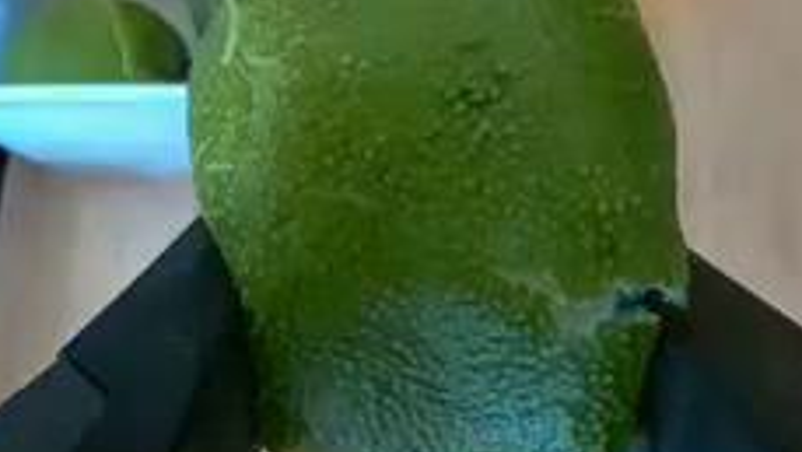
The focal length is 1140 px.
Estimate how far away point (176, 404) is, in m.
0.07
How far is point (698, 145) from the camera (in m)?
0.28
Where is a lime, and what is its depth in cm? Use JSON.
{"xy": [450, 208], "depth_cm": 7.7}
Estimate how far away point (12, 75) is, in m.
0.29
